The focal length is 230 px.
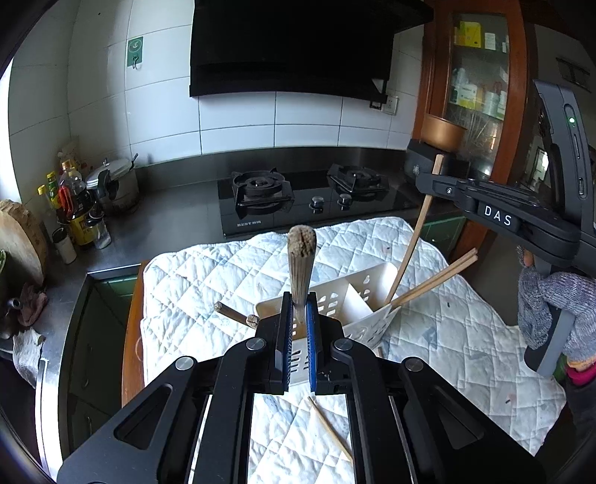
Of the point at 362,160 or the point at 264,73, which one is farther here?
the point at 362,160

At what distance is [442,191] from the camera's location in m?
0.159

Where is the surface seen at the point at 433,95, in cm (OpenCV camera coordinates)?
(76.0, -83.3, 96.2)

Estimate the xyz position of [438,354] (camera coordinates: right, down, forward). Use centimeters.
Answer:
(24.9, 20.6, 32.3)

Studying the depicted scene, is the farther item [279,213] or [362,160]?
[362,160]

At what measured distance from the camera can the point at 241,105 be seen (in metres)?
0.822

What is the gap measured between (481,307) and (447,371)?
0.212 meters

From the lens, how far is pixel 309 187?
0.908m

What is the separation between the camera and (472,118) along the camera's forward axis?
820 mm

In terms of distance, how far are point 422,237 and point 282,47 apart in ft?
3.123

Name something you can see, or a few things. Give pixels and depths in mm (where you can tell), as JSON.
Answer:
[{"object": "quilted table", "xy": [208, 283], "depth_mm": 442}, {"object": "quilted cloth", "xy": [429, 317], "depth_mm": 394}, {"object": "chopsticks", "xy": [414, 238]}, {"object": "caddy", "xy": [358, 297], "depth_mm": 282}, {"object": "dark chopstick", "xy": [300, 261]}]

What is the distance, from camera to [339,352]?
0.075 meters

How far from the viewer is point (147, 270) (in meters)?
0.447

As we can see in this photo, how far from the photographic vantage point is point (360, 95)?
2.926 feet

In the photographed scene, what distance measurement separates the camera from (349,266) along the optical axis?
20.11 inches

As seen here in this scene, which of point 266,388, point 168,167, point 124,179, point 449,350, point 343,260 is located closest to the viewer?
point 266,388

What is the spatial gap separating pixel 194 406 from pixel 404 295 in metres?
0.292

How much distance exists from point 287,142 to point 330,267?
28.49 inches
